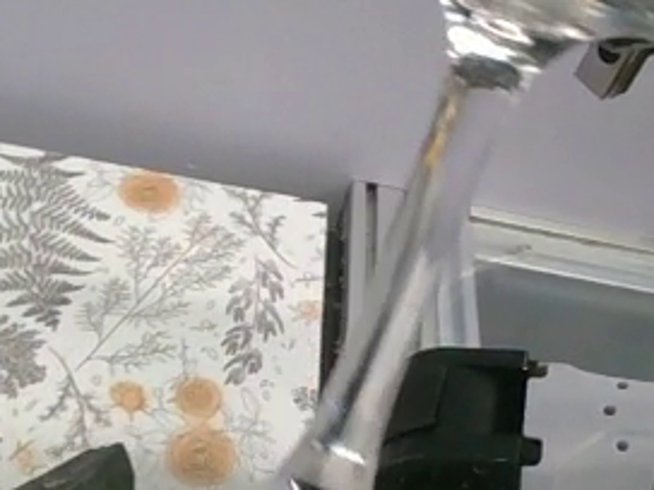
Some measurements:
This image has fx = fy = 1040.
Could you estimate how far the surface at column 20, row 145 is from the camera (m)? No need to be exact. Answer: Its depth is about 0.76 metres.
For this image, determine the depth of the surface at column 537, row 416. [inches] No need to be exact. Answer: Close to 17 inches.
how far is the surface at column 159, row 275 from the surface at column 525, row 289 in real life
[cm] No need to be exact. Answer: Just about 26 centimetres.
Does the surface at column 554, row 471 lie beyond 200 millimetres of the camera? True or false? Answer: true
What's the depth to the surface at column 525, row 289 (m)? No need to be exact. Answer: It's about 0.73 metres away.
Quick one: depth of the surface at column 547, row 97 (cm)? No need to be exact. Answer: 72 centimetres or so.
